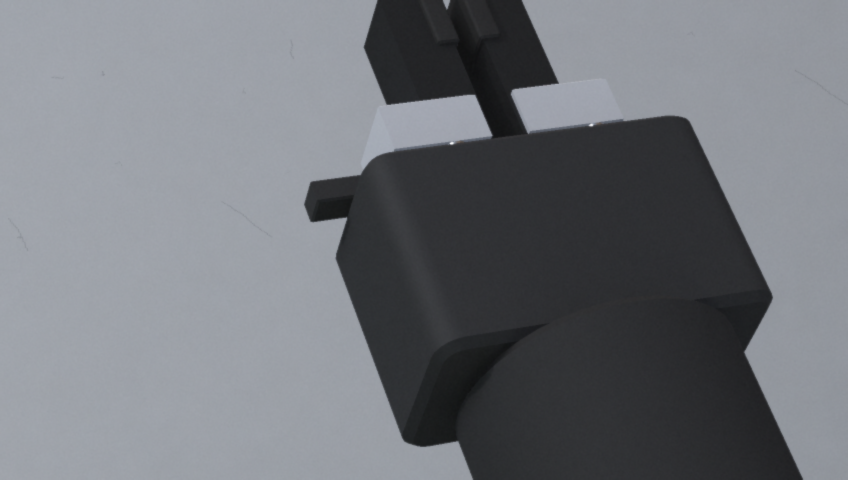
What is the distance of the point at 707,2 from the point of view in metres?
1.733

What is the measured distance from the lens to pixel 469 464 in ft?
1.795

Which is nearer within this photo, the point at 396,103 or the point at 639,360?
the point at 639,360

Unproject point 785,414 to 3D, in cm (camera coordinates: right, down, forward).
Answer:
(22.8, 11.0, 162.1)

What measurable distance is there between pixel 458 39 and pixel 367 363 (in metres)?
1.046

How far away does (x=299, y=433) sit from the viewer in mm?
1615

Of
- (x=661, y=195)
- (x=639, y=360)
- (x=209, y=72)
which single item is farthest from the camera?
(x=209, y=72)

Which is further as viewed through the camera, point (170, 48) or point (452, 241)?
point (170, 48)

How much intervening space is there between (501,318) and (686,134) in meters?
0.072

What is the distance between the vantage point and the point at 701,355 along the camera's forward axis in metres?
0.529

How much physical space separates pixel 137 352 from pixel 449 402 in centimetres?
110.4

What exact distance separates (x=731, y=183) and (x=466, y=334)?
1.168 metres

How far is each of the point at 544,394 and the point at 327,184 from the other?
3.05 inches

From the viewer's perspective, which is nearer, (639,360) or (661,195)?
(639,360)

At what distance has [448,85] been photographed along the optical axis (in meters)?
0.588

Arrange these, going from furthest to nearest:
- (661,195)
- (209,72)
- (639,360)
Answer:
(209,72)
(661,195)
(639,360)

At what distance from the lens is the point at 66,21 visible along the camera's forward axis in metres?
1.726

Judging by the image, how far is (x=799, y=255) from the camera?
1663mm

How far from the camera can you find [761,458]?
518mm

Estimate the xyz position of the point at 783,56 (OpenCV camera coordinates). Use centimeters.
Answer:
(24.0, -12.2, 171.8)

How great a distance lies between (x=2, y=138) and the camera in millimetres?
1692

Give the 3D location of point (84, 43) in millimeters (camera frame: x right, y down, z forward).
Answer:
(-227, -131, 1719)

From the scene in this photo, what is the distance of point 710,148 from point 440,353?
3.863ft
